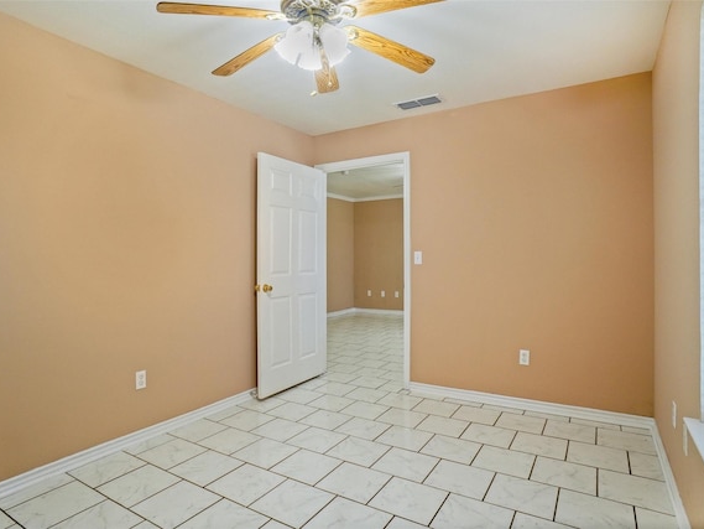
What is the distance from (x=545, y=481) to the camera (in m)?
2.13

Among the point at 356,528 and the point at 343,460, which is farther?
the point at 343,460

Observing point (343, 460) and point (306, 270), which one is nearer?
point (343, 460)

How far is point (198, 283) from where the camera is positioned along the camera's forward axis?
3.00 meters

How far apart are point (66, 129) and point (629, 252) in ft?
11.8

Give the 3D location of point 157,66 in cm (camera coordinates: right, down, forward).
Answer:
(-125, -127, 260)

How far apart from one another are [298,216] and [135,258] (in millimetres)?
1515

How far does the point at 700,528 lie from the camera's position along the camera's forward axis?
1444mm

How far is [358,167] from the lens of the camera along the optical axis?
157 inches

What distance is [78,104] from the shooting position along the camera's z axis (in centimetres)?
231

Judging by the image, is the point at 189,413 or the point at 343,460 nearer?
the point at 343,460

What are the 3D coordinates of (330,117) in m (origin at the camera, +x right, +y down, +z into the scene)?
(-0.19, -1.30, 3.60)

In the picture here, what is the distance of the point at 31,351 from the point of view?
2108mm

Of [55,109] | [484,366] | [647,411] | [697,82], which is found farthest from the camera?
[484,366]

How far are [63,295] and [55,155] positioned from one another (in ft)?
2.53

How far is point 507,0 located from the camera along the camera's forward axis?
1978mm

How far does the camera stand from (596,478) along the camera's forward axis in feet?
7.04

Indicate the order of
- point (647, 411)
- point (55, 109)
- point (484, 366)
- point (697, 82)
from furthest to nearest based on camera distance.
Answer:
point (484, 366), point (647, 411), point (55, 109), point (697, 82)

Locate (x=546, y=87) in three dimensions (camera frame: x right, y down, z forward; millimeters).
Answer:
(1417, -1292, 2999)

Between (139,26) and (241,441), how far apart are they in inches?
97.8

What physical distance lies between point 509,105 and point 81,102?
2.93 metres

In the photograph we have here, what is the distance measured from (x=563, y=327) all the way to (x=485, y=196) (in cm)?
115

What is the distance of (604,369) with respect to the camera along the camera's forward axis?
9.48 feet
